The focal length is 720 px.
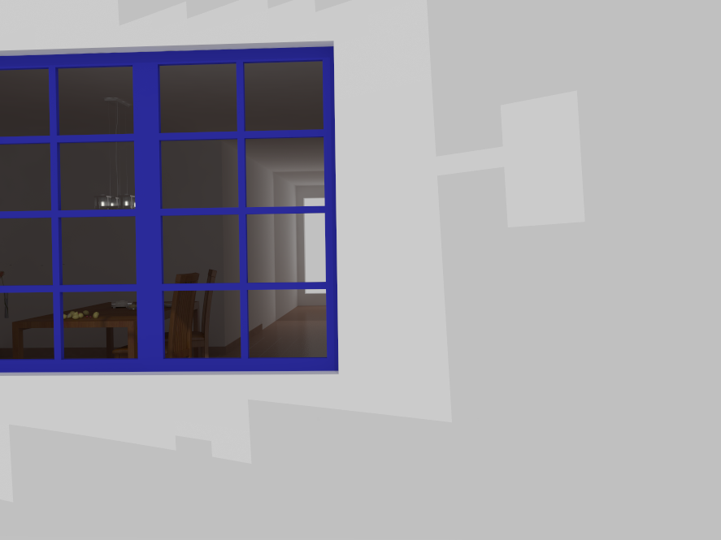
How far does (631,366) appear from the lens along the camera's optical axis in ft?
10.0

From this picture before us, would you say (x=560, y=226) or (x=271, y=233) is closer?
(x=560, y=226)

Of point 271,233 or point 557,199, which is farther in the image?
point 271,233

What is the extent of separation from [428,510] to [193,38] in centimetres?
227

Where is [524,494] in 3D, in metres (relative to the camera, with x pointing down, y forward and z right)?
(0.95, 3.10, 0.70)

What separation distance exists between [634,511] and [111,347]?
5.29 metres

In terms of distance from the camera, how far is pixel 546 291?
3061 mm

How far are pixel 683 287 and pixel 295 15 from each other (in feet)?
6.57

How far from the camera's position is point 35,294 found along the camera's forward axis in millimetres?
8464

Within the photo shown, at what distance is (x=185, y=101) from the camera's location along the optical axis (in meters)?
6.07

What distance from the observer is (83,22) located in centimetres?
310

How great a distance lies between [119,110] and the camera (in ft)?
20.9

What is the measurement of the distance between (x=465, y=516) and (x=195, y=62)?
230 centimetres

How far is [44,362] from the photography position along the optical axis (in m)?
3.25

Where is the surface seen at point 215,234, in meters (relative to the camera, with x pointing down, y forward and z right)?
(-0.42, 8.35, -1.68)

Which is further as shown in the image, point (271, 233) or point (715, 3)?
point (271, 233)

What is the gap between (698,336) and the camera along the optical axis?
9.99ft

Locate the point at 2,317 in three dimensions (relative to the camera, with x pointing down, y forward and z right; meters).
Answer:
(0.56, 8.49, -4.24)

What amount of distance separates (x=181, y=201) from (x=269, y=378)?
5.64 m

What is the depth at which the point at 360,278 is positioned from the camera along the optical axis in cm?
309

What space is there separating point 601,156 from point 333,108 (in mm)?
1162
